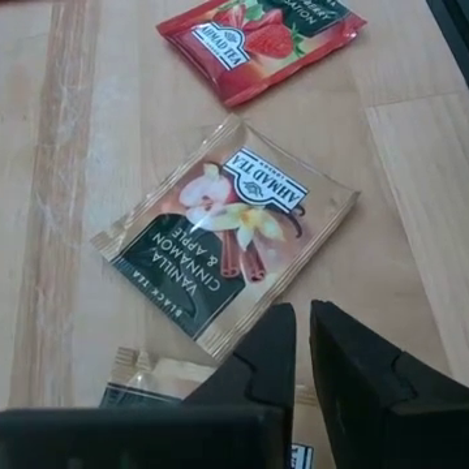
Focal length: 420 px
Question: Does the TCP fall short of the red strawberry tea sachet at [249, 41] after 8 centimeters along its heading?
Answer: Yes.

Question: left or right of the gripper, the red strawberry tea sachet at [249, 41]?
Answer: Left.

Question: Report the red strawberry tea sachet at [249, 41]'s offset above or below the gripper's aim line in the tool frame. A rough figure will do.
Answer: 7 centimeters up.

